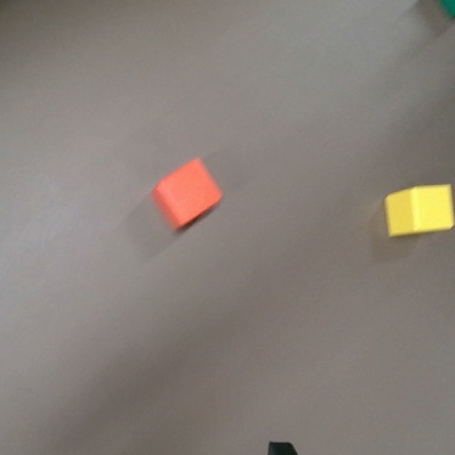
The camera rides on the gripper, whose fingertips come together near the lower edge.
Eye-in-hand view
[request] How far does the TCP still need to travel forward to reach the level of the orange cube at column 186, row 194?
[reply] Looks like 334 mm.
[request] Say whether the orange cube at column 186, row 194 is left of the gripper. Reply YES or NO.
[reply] NO.
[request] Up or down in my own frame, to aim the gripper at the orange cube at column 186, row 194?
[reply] Go up.
